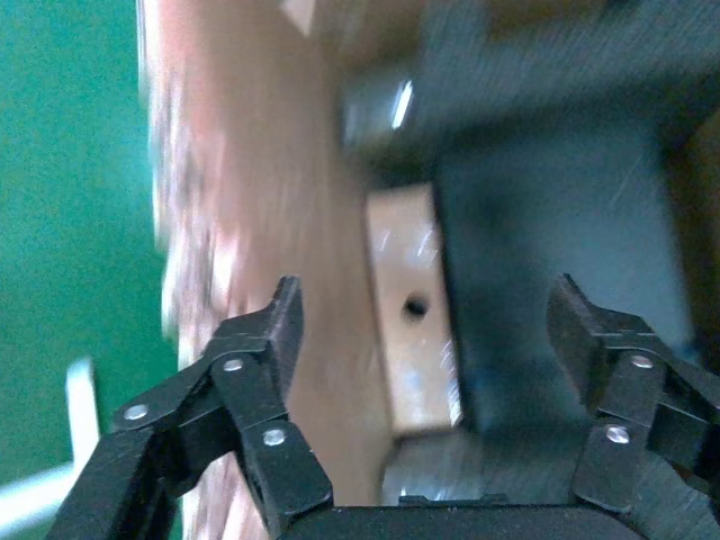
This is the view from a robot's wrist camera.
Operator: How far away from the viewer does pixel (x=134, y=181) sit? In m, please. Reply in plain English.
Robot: It's about 0.374 m away.
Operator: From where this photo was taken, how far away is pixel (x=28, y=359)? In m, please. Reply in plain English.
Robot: 0.388 m, roughly.
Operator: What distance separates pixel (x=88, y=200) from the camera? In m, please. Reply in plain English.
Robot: Roughly 0.383 m.
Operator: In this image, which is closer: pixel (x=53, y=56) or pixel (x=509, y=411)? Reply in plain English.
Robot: It looks like pixel (x=509, y=411) is nearer.
